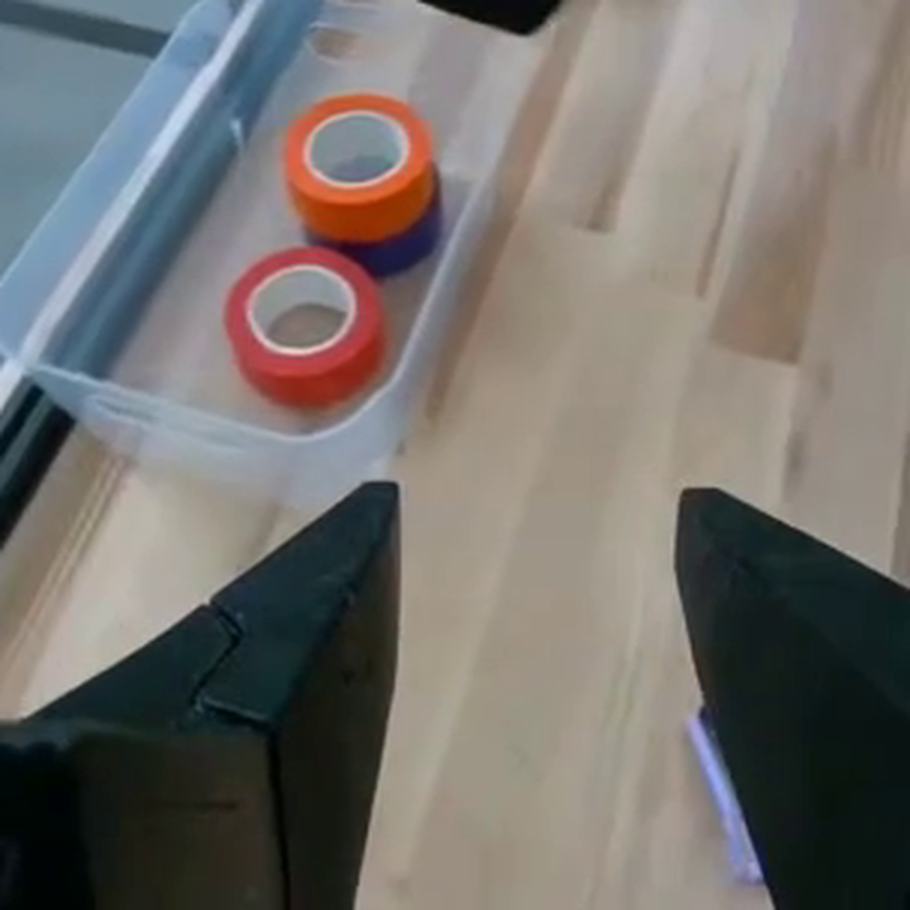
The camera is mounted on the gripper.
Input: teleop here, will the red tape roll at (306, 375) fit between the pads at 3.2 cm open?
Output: No.
